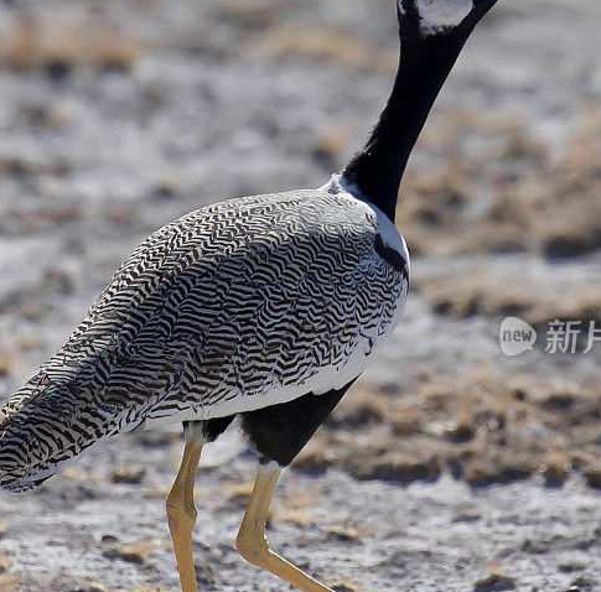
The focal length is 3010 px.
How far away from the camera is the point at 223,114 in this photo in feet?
74.4

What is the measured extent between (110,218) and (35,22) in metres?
6.82

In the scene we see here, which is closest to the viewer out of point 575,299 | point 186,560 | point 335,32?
point 186,560

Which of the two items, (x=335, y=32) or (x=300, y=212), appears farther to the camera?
(x=335, y=32)

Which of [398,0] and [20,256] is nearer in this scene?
[398,0]

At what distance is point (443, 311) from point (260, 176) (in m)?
3.75

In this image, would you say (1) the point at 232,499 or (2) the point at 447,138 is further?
(2) the point at 447,138

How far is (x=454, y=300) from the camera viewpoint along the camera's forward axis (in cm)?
1705

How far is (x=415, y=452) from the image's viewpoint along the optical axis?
1405 centimetres

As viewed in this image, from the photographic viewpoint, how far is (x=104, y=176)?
67.1ft

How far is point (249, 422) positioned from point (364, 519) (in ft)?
8.65

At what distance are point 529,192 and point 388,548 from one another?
305 inches

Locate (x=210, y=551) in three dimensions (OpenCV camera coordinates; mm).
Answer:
(-373, 1054, 12375)

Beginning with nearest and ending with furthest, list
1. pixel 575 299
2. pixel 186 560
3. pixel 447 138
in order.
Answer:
pixel 186 560
pixel 575 299
pixel 447 138

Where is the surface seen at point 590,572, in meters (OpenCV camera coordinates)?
(1.16, 1.11, 12.04)

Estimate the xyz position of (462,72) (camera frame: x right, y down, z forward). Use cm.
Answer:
(134, -184, 2485)

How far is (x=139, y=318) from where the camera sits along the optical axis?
9918 mm

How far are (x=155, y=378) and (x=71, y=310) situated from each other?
7.16 meters

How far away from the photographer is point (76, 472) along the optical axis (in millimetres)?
13546

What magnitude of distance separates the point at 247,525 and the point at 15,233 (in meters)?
8.15

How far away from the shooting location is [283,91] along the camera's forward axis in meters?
23.8

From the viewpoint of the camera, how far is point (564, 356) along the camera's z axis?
52.8 feet

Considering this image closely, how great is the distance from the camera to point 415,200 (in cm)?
1973
